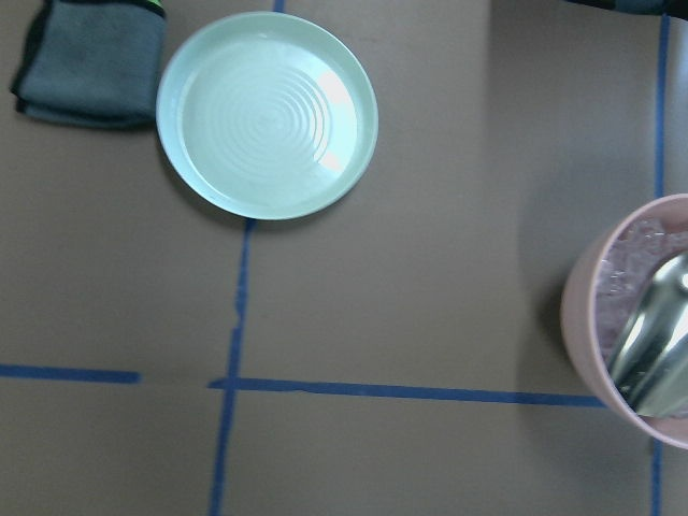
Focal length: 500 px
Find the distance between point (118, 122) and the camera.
I'd say 16.3 inches.
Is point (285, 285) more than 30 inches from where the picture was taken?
No
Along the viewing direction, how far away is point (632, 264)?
Around 16.6 inches.
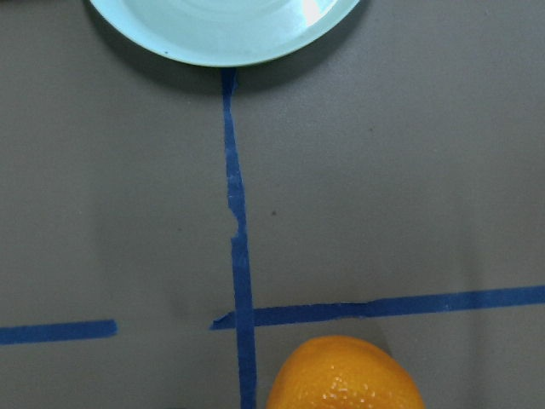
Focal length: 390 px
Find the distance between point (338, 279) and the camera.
I'd say 8.7 inches.
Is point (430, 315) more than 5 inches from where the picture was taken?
Yes
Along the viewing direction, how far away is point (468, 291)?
Around 8.6 inches.
